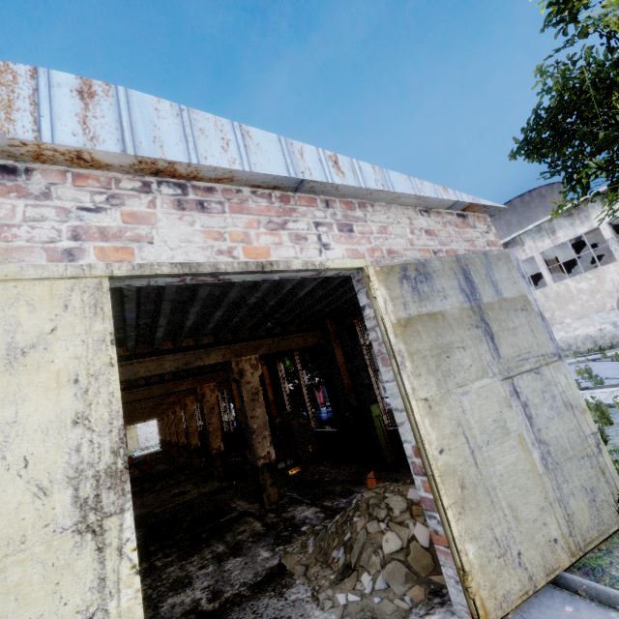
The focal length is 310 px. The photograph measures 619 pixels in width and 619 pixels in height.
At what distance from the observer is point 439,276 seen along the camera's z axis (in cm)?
419

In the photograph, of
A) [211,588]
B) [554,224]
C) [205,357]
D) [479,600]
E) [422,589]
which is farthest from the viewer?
[554,224]

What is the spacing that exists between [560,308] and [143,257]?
92.6 feet

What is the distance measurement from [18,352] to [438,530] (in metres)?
4.14

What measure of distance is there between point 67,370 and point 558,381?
556 cm

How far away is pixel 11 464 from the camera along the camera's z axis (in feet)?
6.23

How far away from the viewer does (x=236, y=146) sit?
328 cm

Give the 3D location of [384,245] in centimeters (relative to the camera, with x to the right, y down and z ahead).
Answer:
(103, -88, 425)

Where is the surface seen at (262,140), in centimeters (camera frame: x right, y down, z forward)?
(-53, -190, 348)

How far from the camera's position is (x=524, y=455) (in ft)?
12.2

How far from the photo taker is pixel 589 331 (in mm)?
21453

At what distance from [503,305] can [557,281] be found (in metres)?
27.2

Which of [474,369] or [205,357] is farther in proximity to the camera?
[205,357]

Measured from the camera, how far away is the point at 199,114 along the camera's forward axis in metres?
3.19

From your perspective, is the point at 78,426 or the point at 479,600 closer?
the point at 78,426

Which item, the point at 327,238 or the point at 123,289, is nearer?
the point at 327,238

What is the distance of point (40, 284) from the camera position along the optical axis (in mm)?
2271

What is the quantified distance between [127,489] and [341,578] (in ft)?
12.3

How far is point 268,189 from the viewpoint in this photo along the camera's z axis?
11.8 feet

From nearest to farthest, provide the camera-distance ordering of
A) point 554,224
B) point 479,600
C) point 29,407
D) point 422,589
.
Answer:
point 29,407
point 479,600
point 422,589
point 554,224

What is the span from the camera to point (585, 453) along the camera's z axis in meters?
4.01

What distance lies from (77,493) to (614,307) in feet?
92.5

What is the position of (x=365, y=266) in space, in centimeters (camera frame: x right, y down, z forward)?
(70, -55, 392)
